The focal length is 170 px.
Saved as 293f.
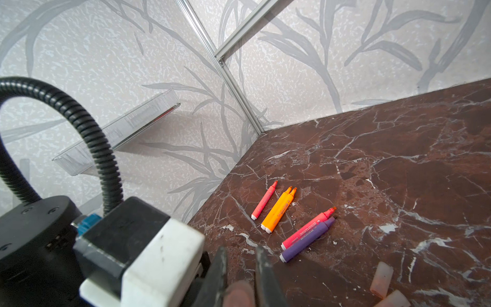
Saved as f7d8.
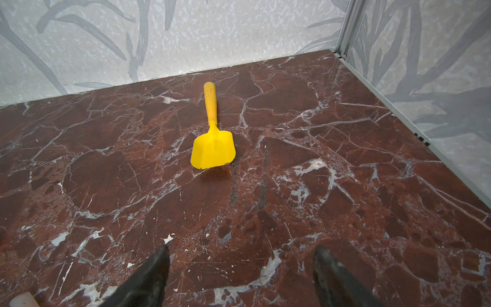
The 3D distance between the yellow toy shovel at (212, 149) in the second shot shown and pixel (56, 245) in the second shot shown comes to 0.246 m.
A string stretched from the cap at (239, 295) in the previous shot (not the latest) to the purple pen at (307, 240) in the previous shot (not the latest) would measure 0.289 m.
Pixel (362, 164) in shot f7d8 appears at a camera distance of 0.264 m.
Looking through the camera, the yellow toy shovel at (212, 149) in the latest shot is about 0.291 m away.
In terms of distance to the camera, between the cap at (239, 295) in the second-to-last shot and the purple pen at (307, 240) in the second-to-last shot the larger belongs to the purple pen.
